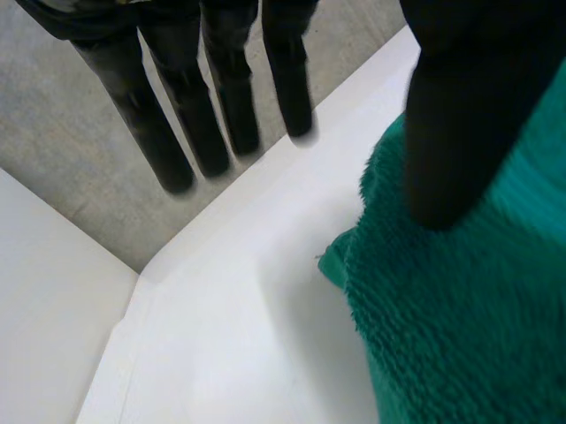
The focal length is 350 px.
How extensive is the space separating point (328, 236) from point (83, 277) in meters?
0.387

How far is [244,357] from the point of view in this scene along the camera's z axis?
20.5 centimetres

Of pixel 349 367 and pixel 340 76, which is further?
pixel 340 76

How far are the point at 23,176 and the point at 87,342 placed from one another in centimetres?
29.3

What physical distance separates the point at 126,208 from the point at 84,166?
8.9 cm

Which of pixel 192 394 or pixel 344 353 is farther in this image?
pixel 192 394

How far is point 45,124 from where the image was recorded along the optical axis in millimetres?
504

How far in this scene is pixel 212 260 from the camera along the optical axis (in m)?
0.371

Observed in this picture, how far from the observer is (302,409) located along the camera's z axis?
0.498 feet

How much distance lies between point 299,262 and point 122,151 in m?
0.417

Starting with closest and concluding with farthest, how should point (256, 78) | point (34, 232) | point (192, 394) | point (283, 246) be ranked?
point (192, 394) < point (283, 246) < point (34, 232) < point (256, 78)

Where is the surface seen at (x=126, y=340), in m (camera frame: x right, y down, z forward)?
(-0.170, 0.137, 0.375)

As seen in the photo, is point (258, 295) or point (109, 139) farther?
point (109, 139)

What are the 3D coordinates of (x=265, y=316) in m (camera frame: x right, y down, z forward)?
(-0.012, 0.065, 0.222)

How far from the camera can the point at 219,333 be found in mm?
246

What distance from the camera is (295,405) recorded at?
15.6 cm

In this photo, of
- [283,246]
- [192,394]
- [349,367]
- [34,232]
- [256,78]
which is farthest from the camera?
[256,78]

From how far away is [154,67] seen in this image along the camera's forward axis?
505mm

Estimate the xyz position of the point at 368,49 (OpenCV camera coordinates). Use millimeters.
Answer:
(138, -271, 565)

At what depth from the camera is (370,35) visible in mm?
559

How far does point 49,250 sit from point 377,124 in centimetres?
44.0

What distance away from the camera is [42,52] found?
475 millimetres

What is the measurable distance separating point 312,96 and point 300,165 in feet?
0.719
